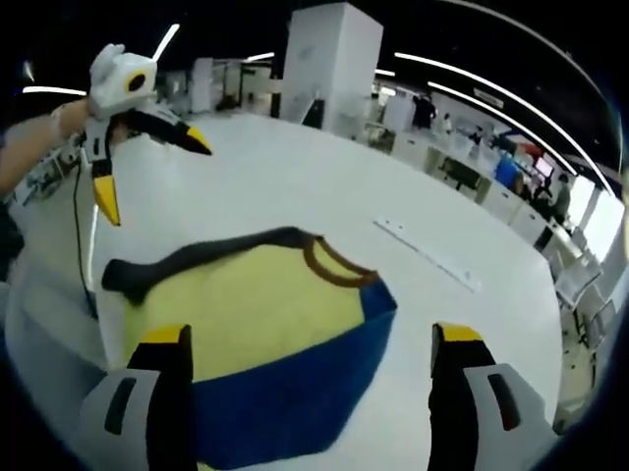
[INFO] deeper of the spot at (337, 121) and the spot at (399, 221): spot at (337, 121)
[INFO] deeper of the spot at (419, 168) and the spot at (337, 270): spot at (419, 168)
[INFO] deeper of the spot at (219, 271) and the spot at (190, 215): spot at (190, 215)
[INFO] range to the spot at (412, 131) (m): 2.14
